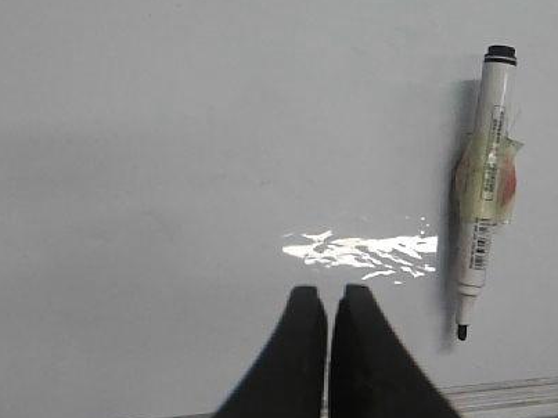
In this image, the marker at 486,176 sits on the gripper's right.
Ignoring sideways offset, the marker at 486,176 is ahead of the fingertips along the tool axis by 189 millimetres.
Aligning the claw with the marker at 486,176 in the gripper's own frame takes 75 millimetres to the right and 53 millimetres down.
